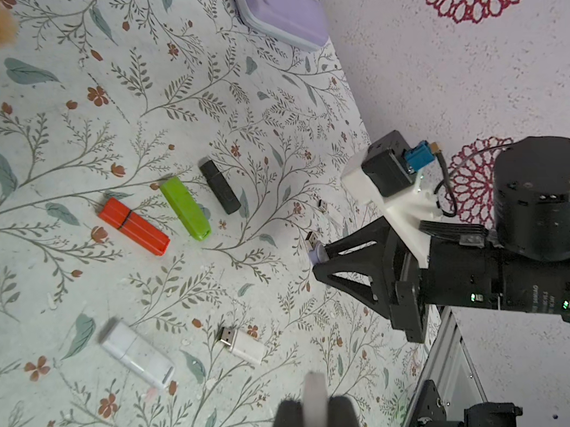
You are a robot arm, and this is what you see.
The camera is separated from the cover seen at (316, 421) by 83 mm.
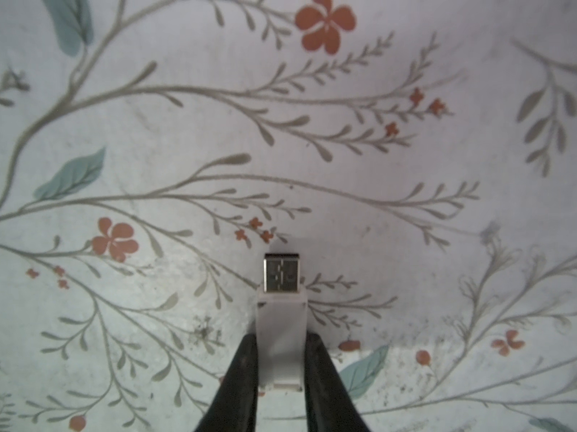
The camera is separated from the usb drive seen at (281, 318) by 85 mm.
